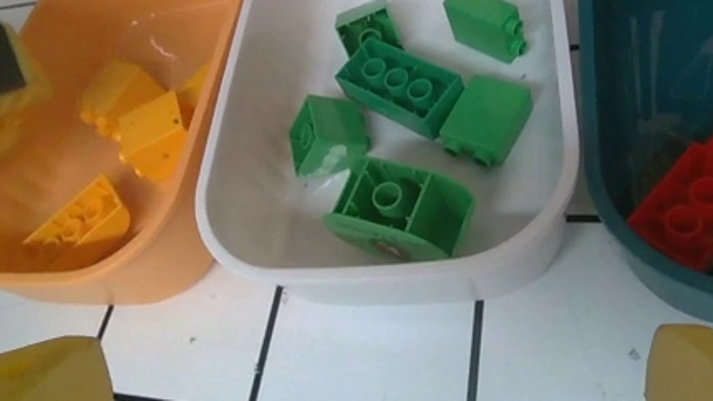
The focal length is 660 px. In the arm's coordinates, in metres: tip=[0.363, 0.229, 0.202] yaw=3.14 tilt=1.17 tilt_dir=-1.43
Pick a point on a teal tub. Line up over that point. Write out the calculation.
Teal tub: at (659, 269)
Where the gripper would land: below the picture
Offset right in the picture: about 0.056 m
Offset up in the picture: about 0.063 m
Picture right, in the arm's axes = (cos(yaw), sin(yaw)) = (cos(3.14), sin(3.14)) = (-1.000, 0.002)
Picture up, in the arm's axes = (-sin(yaw), cos(yaw)) = (-0.002, -1.000)
Move = offset right * picture right + offset up * picture up = 0.056 * (-1.000, 0.002) + 0.063 * (-0.002, -1.000) = (-0.056, -0.063) m
Goal = tip + move = (0.363, 0.229) + (-0.056, -0.063) = (0.307, 0.166) m
Length of the move = sqrt((-0.056)^2 + (-0.063)^2) = 0.084 m
Lined up to begin with (within 0.02 m)? 0.084 >= 0.02, so no
